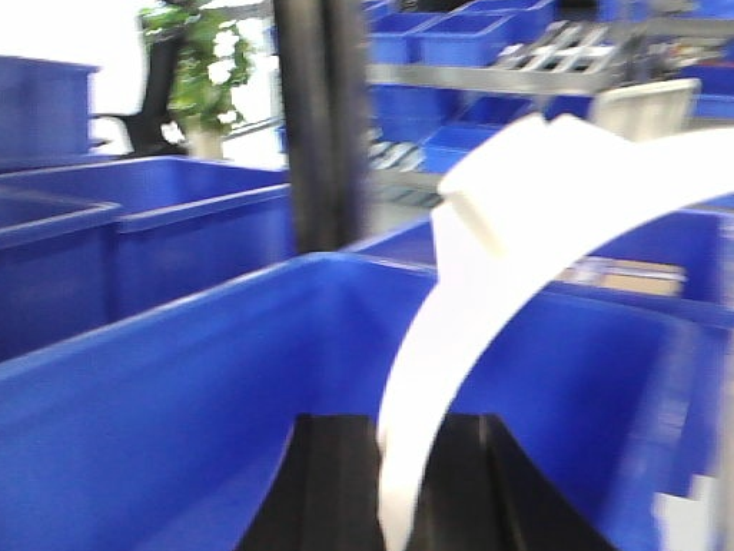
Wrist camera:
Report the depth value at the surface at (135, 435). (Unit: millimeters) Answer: approx. 464 millimeters
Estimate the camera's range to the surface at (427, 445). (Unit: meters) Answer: approx. 0.104 meters
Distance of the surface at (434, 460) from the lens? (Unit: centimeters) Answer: approx. 10.4 centimeters
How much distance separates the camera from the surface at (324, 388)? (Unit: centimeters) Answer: approx. 66.5 centimeters
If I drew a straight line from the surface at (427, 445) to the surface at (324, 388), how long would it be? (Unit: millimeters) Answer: approx. 568 millimeters
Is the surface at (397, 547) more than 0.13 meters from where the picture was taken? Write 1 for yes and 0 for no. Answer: 0
